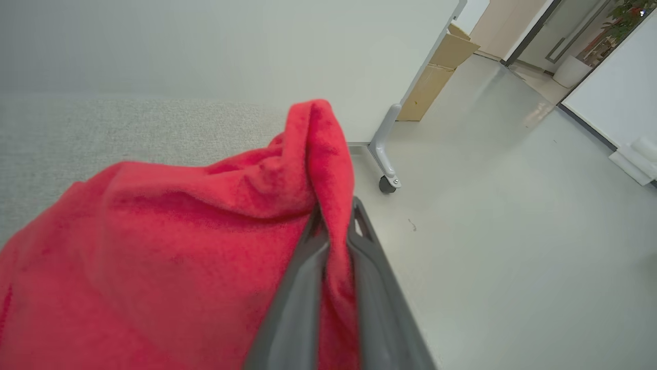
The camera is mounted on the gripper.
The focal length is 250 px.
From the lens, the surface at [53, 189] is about 172 millimetres away.
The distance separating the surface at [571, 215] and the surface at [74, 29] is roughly 1880 millimetres.
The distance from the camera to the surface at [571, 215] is 1225 millimetres.
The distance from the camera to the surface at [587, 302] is 882 millimetres.
